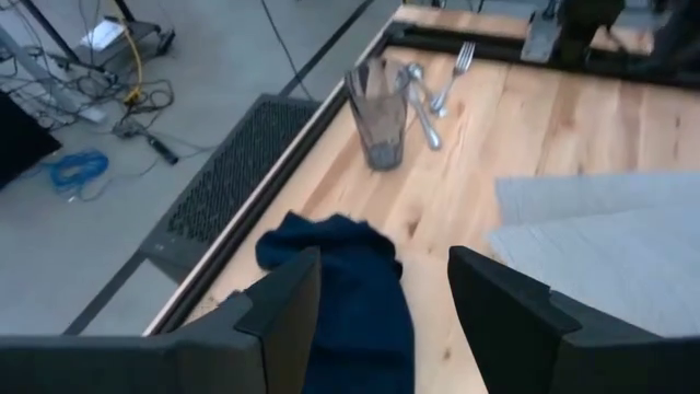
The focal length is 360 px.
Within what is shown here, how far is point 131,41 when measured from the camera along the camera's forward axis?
2.47 metres

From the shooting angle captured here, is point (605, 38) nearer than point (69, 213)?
Yes

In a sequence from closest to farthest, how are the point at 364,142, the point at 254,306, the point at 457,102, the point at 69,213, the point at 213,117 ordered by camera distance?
the point at 254,306
the point at 364,142
the point at 457,102
the point at 69,213
the point at 213,117

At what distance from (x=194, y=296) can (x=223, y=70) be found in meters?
2.22

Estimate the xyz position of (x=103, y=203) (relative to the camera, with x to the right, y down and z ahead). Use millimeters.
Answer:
(-1268, 11, 1782)

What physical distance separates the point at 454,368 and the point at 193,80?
8.129ft

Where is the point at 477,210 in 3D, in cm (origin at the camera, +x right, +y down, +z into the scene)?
(18.3, 1.4, 52.0)

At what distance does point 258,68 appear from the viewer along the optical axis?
232.4cm

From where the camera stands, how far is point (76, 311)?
1439 millimetres

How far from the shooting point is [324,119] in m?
0.67

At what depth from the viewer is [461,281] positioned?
0.10 m

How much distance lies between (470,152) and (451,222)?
0.14 metres

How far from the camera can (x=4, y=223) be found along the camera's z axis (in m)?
1.78

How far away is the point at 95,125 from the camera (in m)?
2.19

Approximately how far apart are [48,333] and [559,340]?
189.6 centimetres

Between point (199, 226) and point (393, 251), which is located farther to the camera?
point (199, 226)

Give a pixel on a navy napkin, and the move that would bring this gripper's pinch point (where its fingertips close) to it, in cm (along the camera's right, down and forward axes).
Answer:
[350,290], offset (-1.3, 8.3, 29.2)

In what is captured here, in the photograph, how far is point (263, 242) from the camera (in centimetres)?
48.9
